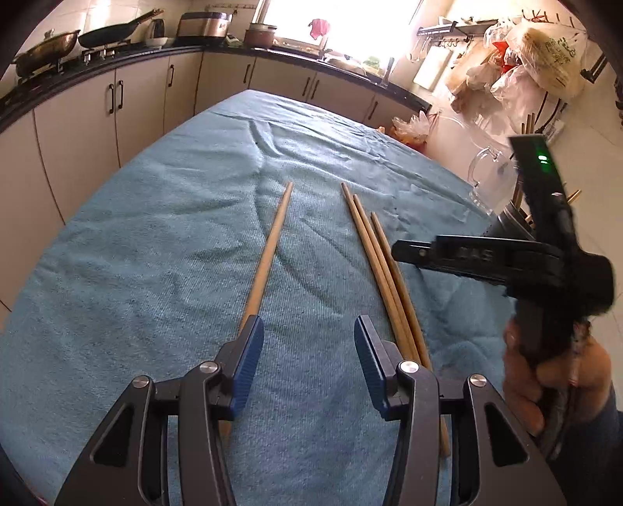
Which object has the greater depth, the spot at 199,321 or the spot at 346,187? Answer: Measured from the camera, the farther of the spot at 199,321 and the spot at 346,187 is the spot at 346,187.
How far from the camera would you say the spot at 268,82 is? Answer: The camera is separated from the spot at 268,82 by 1.118 meters.
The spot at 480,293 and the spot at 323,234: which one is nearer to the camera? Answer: Between the spot at 323,234 and the spot at 480,293, the nearer to the camera turns out to be the spot at 323,234.
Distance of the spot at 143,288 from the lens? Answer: The spot at 143,288 is at a depth of 0.120 meters.
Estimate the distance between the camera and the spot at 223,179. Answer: The z-distance from the camera to the spot at 223,179 is 0.208 meters.
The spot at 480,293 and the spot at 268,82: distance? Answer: The 3D distance between the spot at 480,293 and the spot at 268,82 comes to 1.468 meters.
